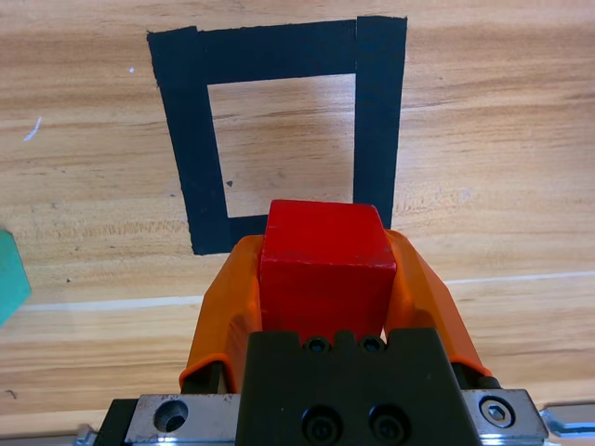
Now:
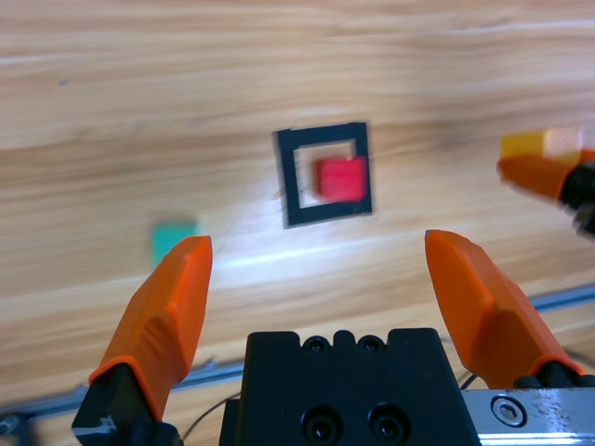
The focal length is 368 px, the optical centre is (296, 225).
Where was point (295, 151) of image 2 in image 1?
[210, 91]
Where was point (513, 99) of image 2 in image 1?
out of view
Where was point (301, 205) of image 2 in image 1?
[229, 213]
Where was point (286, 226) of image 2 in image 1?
[199, 249]
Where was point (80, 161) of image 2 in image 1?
out of view
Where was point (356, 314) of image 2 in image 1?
hidden
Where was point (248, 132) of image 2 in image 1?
[85, 33]
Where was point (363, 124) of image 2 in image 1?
[396, 27]
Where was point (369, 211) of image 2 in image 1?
hidden
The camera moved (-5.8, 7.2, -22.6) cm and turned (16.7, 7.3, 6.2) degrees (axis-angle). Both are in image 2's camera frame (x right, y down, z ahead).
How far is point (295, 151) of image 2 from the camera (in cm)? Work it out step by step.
Same point in image 1: (210, 91)
Lens distortion: small
Corrected for the turn = (210, 91) rotated by (-16.7, -7.3, -6.2) degrees = (157, 213)
Parallax in x = 157 - 295 = -138 px
Pixels from centre = 157 - 296 = -139 px
Depth = (focal length · move right - pixels from centre · move ahead) / parallax = (368 · (-5.8) - (-139) · (-22.6)) / (-138) = (-2134.4 - 3141.4) / (-138) = -5275.8 / (-138) = 38.2 cm
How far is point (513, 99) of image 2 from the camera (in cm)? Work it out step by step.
Same point in image 1: out of view, so can't triangulate
Depth by eye ≈ 41.6 cm
